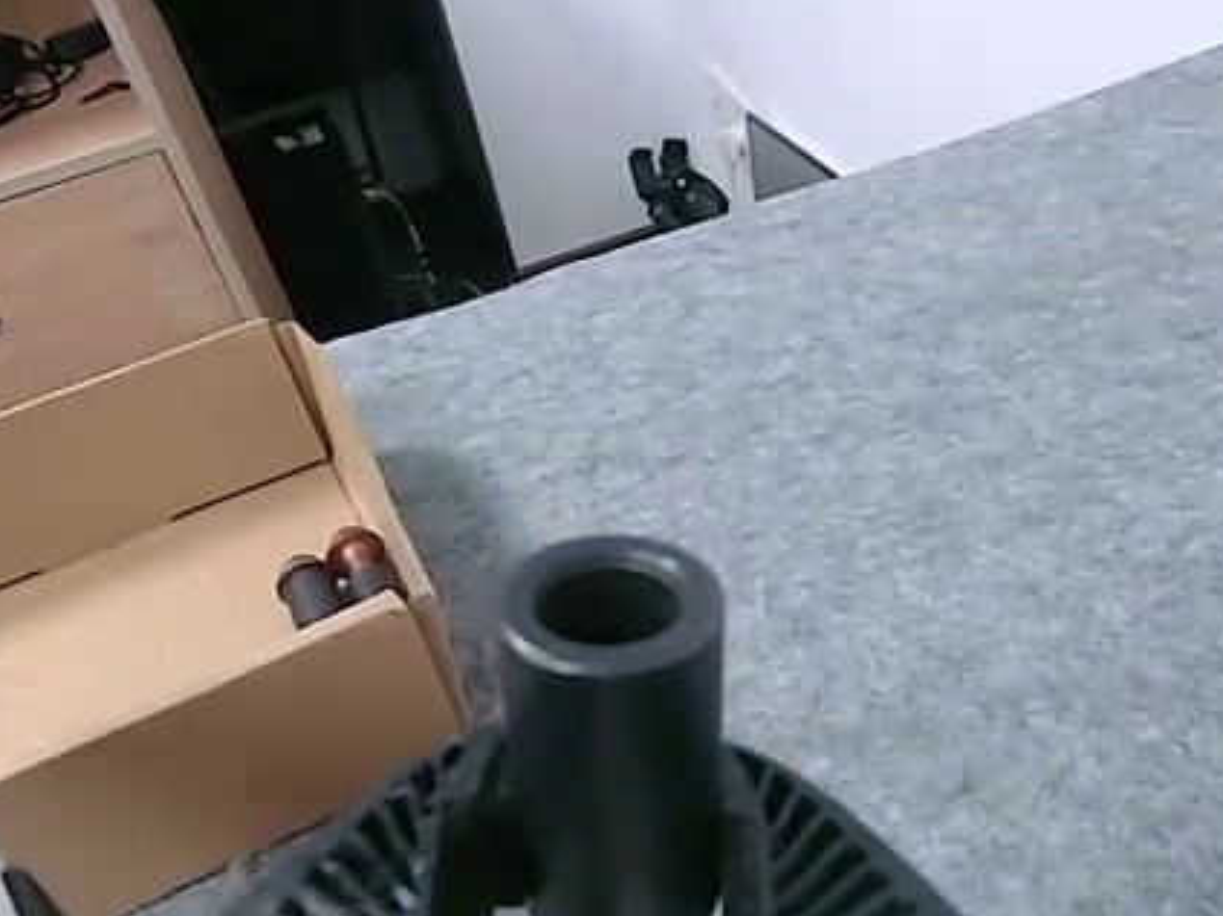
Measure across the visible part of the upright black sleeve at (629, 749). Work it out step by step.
Actual span ≈ 2.0 cm
Opposite edges: (504, 749), (721, 749)
Span in pixels = 721 - 504 = 217 px
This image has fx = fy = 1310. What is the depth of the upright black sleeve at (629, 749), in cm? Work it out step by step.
Depth = focal length × actual span / span in pixels = 1310 × 2.0 / 217 = 12.1 cm
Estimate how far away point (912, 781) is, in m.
0.361
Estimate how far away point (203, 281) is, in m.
1.194
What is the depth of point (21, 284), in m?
1.138
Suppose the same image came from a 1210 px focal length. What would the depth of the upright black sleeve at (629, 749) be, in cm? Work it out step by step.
Depth = focal length × actual span / span in pixels = 1210 × 2.0 / 217 = 11.2 cm
